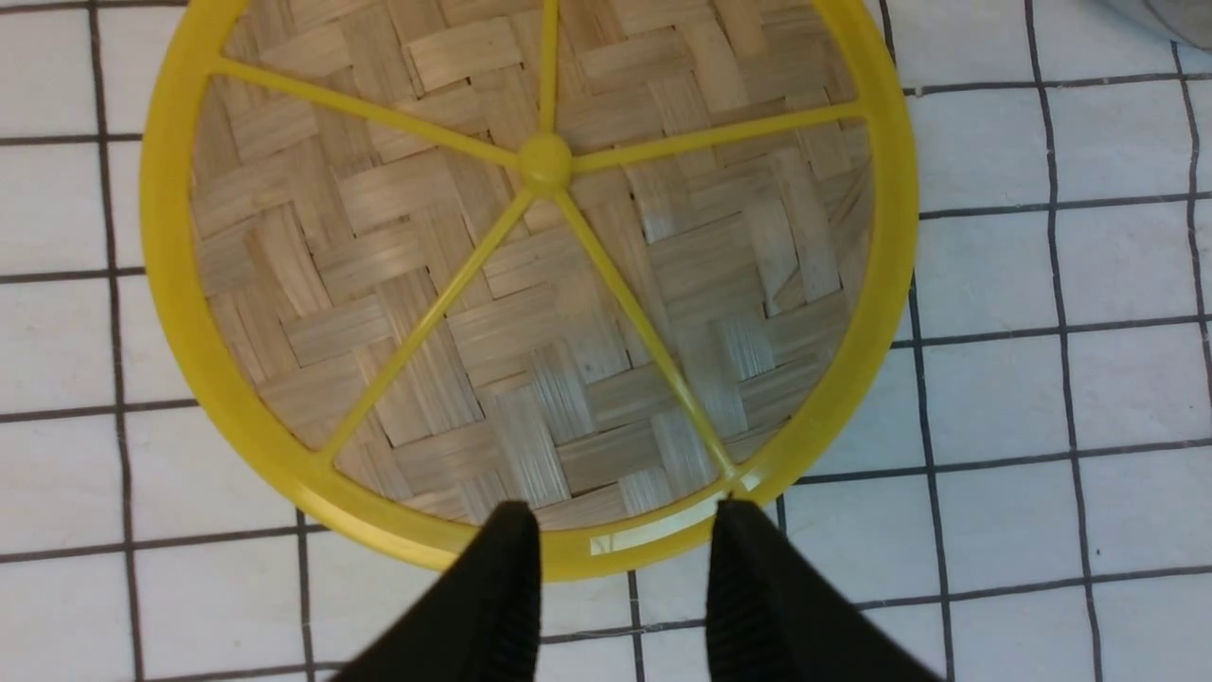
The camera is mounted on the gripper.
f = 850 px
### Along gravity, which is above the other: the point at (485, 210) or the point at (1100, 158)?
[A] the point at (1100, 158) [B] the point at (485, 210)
B

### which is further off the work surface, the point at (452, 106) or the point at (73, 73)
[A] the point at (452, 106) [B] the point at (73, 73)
A

